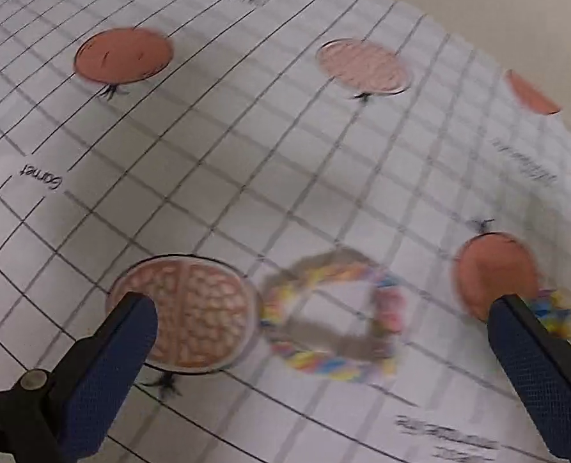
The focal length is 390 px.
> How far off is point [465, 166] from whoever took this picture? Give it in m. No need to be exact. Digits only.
0.25
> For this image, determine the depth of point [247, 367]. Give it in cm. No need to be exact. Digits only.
18
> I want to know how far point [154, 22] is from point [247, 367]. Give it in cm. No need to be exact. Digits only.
25
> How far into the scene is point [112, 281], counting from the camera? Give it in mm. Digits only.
181
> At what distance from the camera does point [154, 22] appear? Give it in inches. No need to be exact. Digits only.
10
